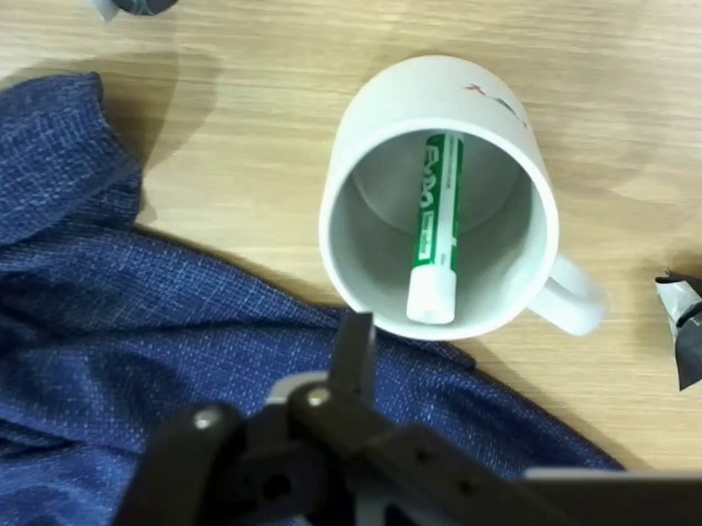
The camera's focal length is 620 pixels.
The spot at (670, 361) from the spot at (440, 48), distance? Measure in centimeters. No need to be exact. About 23 centimeters
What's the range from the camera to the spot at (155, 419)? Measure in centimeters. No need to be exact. About 37 centimeters
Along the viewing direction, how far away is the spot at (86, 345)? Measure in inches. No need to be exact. About 14 inches
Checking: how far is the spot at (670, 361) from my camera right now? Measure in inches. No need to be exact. About 14 inches
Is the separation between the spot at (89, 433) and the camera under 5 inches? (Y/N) N
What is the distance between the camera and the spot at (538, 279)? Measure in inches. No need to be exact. About 9 inches
